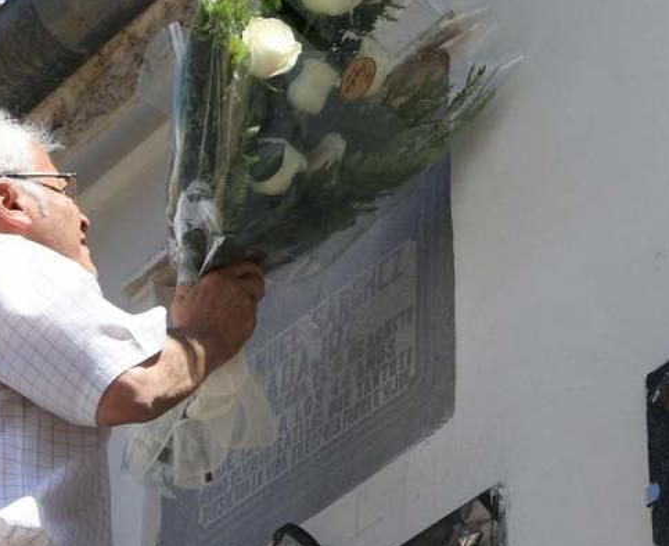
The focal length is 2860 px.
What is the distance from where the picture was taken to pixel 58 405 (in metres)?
4.17

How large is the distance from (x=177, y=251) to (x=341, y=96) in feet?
1.27

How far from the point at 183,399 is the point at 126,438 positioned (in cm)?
118

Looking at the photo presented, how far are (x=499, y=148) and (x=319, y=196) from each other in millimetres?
321

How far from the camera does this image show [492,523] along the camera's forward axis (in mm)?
4426

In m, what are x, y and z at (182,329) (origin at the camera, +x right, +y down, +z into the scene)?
(-0.25, 0.09, 4.62)

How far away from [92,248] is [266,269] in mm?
1334

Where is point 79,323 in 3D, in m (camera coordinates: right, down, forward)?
(-0.37, 0.07, 4.20)

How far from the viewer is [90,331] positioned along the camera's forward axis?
4195 millimetres

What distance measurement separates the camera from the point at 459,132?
4996 millimetres

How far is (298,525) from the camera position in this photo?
4843 millimetres

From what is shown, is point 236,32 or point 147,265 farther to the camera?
point 147,265

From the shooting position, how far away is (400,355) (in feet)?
16.1

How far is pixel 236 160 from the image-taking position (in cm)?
479

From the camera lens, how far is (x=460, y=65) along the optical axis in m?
5.04

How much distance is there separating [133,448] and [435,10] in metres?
0.93

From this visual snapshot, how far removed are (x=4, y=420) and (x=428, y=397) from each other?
2.78 ft

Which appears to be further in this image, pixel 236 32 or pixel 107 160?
pixel 107 160

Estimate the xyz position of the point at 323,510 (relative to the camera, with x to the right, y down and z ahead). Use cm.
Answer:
(-2, 41, 489)

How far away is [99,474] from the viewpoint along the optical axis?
4.29 metres
